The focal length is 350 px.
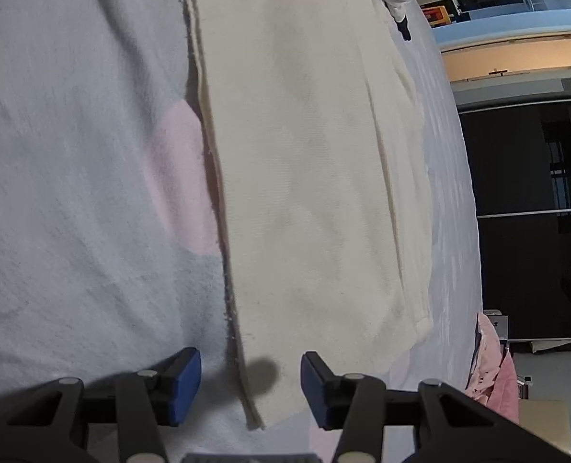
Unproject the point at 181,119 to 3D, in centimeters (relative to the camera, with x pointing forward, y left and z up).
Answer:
(13.3, 4.0, 4.5)

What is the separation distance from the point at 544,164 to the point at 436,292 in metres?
2.368

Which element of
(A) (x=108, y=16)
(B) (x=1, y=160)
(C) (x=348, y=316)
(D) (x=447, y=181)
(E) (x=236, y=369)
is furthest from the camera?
(D) (x=447, y=181)

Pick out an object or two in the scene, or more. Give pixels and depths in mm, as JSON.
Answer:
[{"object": "lit doorway", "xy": [517, 51], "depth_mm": 2924}, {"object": "dark cabinet", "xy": [554, 220], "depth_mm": 2024}]

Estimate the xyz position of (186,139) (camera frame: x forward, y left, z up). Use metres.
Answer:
(0.135, 0.038, 0.037)

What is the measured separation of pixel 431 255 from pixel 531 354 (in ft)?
8.612

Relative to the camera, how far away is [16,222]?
0.079 m

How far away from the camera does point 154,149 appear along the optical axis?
0.401 ft

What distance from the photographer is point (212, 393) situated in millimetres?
134

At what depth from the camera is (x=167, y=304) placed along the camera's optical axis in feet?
0.401

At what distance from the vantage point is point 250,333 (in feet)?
0.492

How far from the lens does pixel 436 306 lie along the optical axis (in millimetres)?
420

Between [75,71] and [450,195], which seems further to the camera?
[450,195]

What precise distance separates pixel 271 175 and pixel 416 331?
0.770 feet

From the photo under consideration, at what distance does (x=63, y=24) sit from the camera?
9.0 centimetres

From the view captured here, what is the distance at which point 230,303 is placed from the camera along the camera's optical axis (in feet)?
0.477

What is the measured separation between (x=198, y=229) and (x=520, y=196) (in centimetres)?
266.1

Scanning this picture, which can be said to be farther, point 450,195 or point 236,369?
point 450,195
